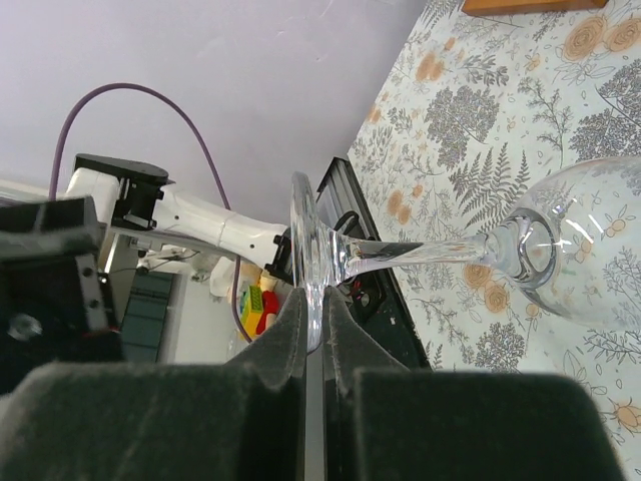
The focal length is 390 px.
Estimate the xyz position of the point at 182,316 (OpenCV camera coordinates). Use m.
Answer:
(-0.976, 0.503, 2.774)

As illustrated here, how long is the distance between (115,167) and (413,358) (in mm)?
473

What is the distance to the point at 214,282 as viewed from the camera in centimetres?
114.2

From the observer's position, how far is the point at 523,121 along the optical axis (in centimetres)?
40.4

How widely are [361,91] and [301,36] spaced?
15.5cm

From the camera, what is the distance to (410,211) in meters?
0.560

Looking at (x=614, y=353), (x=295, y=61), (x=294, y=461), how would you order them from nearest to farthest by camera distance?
(x=294, y=461) → (x=614, y=353) → (x=295, y=61)

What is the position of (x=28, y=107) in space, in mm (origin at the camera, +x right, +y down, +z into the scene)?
(-538, -252, 716)

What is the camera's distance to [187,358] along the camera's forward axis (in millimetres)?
2523

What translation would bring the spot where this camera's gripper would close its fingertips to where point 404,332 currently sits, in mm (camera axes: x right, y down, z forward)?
(110, 95, 364)

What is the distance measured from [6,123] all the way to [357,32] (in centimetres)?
67.4

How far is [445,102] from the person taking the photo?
1.781 feet

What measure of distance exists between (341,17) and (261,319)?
69.2 cm

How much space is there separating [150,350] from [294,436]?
268.5 centimetres

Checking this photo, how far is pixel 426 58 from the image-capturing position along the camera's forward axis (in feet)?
2.028

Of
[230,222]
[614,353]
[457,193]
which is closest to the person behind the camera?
[614,353]

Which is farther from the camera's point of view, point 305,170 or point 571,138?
point 305,170

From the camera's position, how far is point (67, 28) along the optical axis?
64.6 cm

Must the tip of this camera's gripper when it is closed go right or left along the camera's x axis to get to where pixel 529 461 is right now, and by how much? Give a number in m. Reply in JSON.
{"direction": "right", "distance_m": 0.017}

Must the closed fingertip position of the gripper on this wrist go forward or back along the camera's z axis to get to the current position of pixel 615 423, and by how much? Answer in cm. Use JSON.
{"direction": "forward", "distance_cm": 11.7}

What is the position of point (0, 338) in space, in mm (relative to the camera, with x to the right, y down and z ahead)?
(-183, 53, 223)

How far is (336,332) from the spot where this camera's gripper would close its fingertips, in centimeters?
5.3

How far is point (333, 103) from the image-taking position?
0.791m

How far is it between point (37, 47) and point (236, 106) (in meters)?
0.339

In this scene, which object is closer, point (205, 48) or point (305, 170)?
point (205, 48)

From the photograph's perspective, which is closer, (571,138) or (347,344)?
(347,344)

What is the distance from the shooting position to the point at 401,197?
0.589 metres
